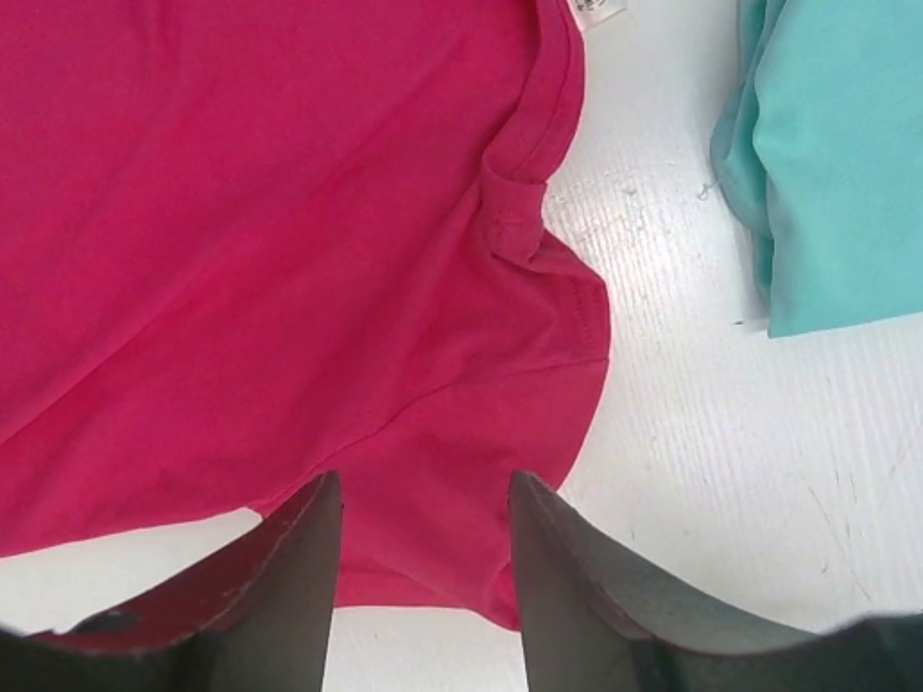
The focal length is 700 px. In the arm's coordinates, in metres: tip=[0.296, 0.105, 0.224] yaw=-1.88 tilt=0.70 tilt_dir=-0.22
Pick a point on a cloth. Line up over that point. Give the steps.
Cloth: at (201, 242)
Going straight down, the gripper lands at: (457, 366)
Error right in the image ~ -0.128 m
Error up in the image ~ 0.061 m
Image right, in the arm's axes = (cos(yaw), sin(yaw)) = (cos(-1.88), sin(-1.88)) = (-0.304, -0.953)
Image up, in the arm's axes = (-sin(yaw), cos(yaw)) = (0.953, -0.304)
Move = error right * image right + error up * image up = -0.128 * (-0.304, -0.953) + 0.061 * (0.953, -0.304) = (0.097, 0.103) m
Target = tip + move = (0.296, 0.105) + (0.097, 0.103) = (0.393, 0.208) m
Length of the move = sqrt(0.097**2 + 0.103**2) = 0.141 m
Lined up already (within 0.02 m)? 0.141 >= 0.02, so no
